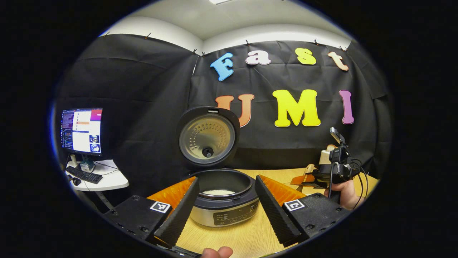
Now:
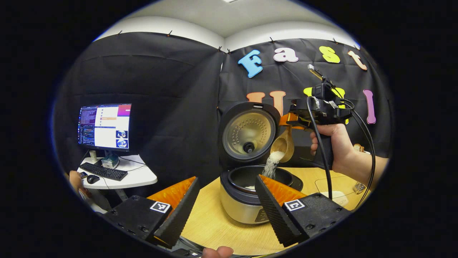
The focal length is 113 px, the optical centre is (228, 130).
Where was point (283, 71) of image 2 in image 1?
[253, 74]
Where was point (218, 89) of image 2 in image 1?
[188, 92]
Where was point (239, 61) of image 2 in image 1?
[212, 64]
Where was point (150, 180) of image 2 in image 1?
[123, 183]
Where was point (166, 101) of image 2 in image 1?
[137, 105]
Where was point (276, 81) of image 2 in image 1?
[246, 84]
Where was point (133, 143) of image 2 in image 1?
[105, 148]
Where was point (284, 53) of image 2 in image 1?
[257, 56]
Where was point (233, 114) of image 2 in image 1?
[188, 119]
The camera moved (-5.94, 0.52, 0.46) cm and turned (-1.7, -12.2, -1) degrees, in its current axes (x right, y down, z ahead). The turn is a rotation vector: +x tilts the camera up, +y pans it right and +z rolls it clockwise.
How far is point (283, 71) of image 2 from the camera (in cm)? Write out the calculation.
In image 1: (253, 74)
Lens distortion: too large to triangulate
Depth ≈ 68.3 cm
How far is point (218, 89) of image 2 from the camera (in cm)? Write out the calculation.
In image 1: (188, 92)
Lens distortion: too large to triangulate
Depth ≈ 98.9 cm
